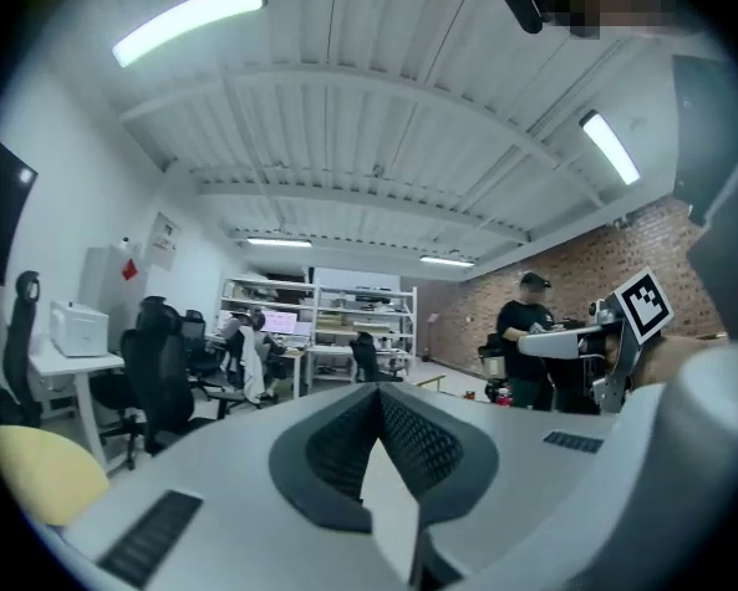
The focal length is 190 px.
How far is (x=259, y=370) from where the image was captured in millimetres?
3019

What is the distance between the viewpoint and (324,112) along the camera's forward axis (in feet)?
6.401

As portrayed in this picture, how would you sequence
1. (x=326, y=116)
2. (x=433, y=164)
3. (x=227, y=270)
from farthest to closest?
1. (x=227, y=270)
2. (x=433, y=164)
3. (x=326, y=116)

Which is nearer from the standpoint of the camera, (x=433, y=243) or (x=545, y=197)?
(x=545, y=197)

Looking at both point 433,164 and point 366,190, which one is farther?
point 366,190

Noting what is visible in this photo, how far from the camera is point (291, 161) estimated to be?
2.894 m

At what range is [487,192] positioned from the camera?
2972 millimetres

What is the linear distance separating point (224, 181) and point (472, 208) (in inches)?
224.21

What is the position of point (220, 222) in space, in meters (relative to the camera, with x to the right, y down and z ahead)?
(-4.623, -2.189, 4.780)

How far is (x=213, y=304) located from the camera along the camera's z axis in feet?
15.771

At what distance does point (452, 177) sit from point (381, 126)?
63.69 inches

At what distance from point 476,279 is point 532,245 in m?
2.488

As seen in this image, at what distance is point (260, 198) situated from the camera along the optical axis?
3.961 metres

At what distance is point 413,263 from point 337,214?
327.8 centimetres

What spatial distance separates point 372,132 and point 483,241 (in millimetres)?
4329

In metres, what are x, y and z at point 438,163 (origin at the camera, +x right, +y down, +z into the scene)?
(1.180, -2.276, 2.672)

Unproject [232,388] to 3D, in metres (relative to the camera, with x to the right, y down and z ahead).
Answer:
(-2.624, 1.806, 3.019)

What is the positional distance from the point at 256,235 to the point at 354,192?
159.01 inches

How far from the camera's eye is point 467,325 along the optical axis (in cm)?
609.6

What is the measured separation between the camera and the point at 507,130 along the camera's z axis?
1324 mm

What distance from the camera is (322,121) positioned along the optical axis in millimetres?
2100

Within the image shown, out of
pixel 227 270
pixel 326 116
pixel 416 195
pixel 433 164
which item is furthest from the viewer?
pixel 227 270
